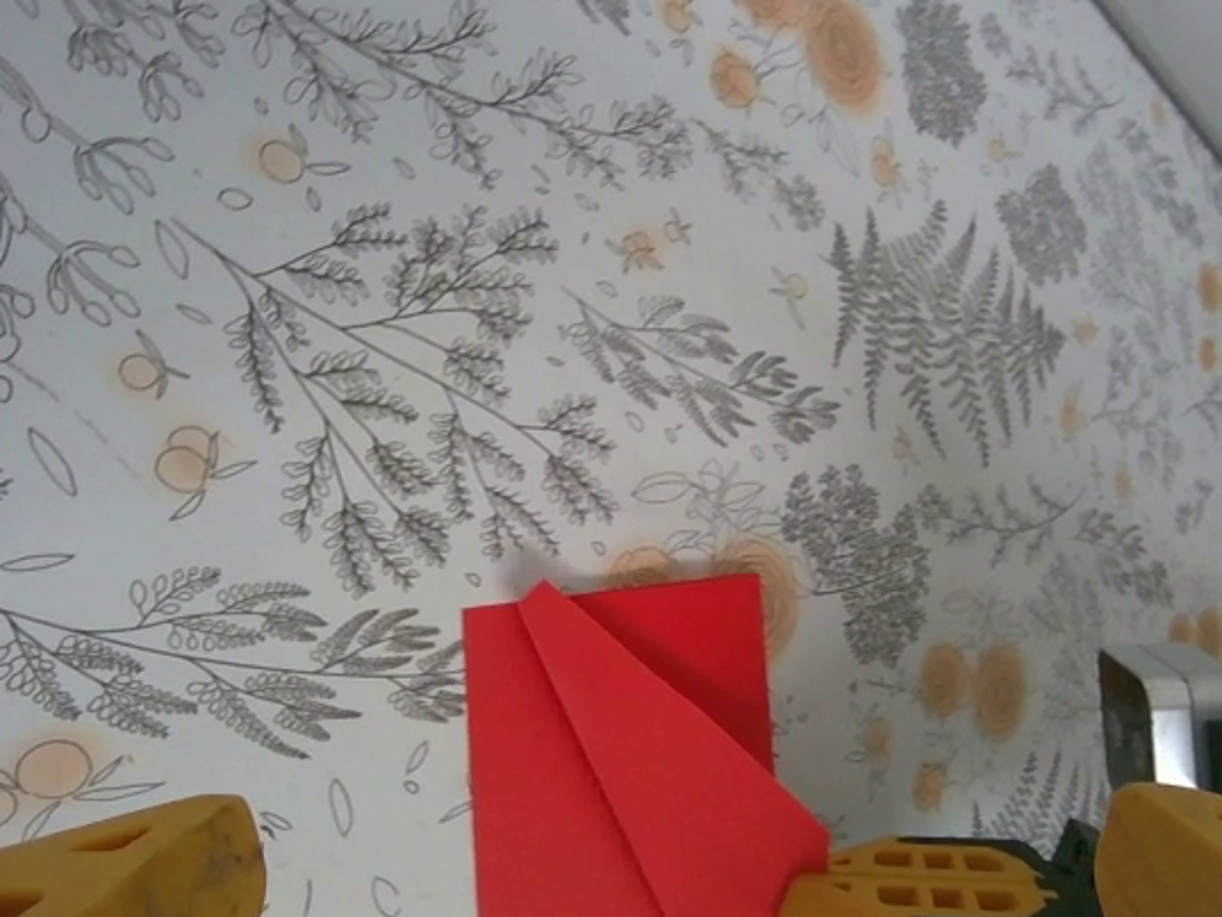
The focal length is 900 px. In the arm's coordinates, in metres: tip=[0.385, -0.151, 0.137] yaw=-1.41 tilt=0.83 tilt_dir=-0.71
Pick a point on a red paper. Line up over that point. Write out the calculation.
Red paper: pixel (640, 840)
Going straight down, the gripper lands at: (301, 693)
Offset right in the image ≈ 0.083 m
Offset up in the image ≈ -0.046 m
Image right, in the arm's axes = (cos(yaw), sin(yaw)) = (cos(-1.41), sin(-1.41)) = (0.160, -0.987)
Image up, in the arm's axes = (-sin(yaw), cos(yaw)) = (0.987, 0.160)
Move = offset right × image right + offset up × image up = 0.083 × (0.160, -0.987) + (-0.046) × (0.987, 0.160) = (-0.032, -0.089) m
Target = tip + move = (0.385, -0.151) + (-0.032, -0.089) = (0.353, -0.240) m
Distance to move = √((-0.032)² + (-0.089)²) = 0.095 m
Already lined up (within 0.02 m)? 0.095 ≥ 0.02, so no
